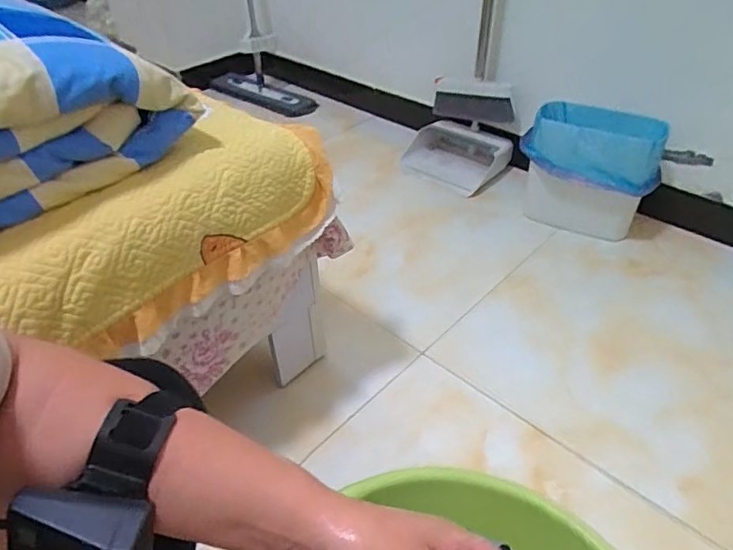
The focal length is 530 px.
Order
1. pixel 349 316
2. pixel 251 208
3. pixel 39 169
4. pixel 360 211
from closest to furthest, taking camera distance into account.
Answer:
1. pixel 39 169
2. pixel 251 208
3. pixel 349 316
4. pixel 360 211

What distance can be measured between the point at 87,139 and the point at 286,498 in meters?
0.49

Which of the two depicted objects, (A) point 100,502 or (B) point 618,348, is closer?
(A) point 100,502

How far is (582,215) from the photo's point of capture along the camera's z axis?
1.27 metres

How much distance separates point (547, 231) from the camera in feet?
4.29

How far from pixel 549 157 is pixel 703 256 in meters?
0.41

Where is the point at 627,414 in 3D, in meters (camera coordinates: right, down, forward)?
(0.446, 0.239, 0.912)

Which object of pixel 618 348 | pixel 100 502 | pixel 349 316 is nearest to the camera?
pixel 100 502

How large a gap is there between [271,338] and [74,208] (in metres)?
0.38

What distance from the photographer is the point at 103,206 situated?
608 mm

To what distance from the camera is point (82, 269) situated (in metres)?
0.57

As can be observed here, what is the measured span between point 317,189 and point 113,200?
0.26m

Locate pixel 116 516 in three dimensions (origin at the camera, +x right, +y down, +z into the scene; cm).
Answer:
(-13.0, 12.5, 27.6)

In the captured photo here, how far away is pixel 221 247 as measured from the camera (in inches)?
26.66

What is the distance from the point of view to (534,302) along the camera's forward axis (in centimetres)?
114.3

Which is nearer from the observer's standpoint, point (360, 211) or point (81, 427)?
point (81, 427)

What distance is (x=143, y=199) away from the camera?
2.053ft

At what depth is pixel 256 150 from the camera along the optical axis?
0.72m

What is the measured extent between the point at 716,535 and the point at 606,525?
160mm

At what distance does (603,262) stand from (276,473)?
3.591ft

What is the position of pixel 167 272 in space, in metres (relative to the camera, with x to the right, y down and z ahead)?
(-0.239, -0.003, 0.639)

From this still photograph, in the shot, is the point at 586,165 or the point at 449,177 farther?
the point at 449,177

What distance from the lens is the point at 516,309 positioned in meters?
1.13
